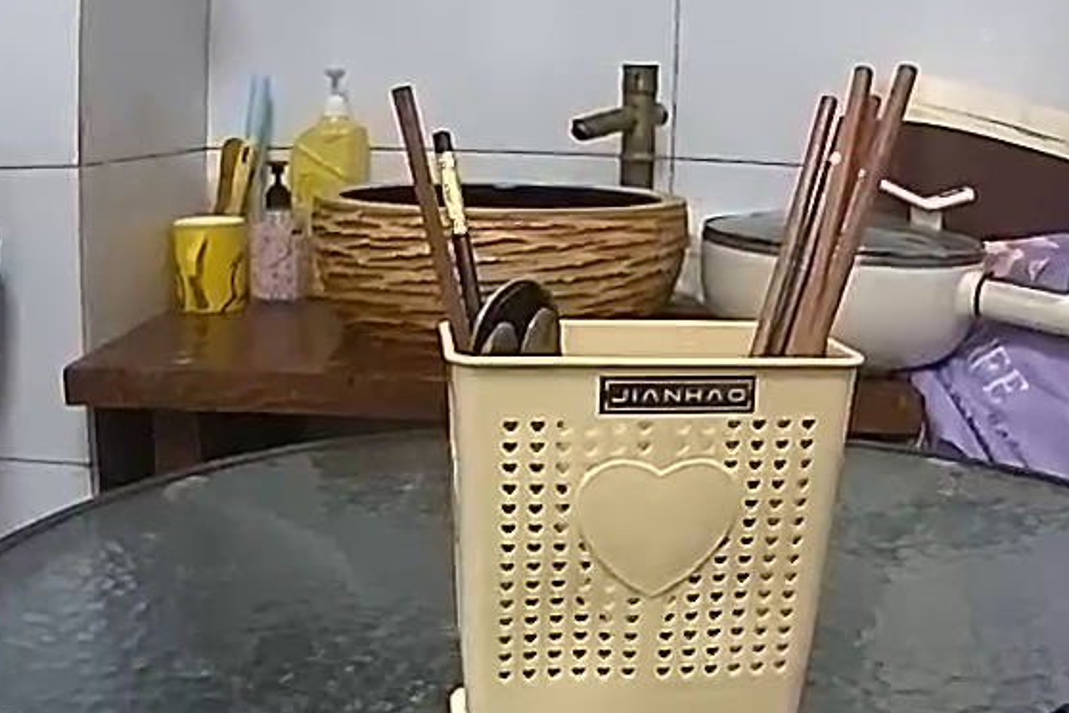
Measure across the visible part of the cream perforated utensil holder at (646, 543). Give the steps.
True size ≈ 13.2 cm
Edge pixels: (456, 546), (825, 541)
Size in pixels = √((825 − 456)² + (546 − 541)²) = 369 px
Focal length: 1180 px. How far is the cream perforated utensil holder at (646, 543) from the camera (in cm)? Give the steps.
Depth = focal length × true size / size in pixels = 1180 × 13.2 / 369 = 42.2 cm
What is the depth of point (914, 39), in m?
1.422
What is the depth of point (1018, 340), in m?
1.045
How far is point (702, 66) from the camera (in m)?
1.433
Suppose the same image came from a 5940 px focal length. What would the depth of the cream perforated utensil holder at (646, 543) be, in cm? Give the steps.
Depth = focal length × true size / size in pixels = 5940 × 13.2 / 369 = 212.5 cm
